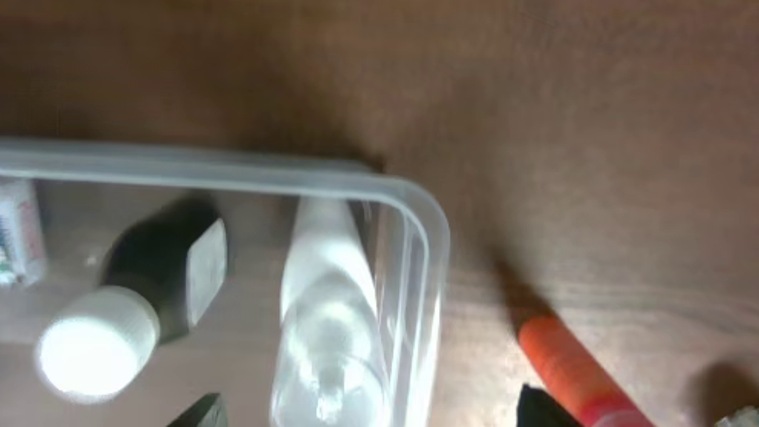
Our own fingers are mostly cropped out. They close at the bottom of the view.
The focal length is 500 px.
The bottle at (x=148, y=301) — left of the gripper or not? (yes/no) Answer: Yes
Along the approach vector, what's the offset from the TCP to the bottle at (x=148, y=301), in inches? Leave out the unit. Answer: 2.9
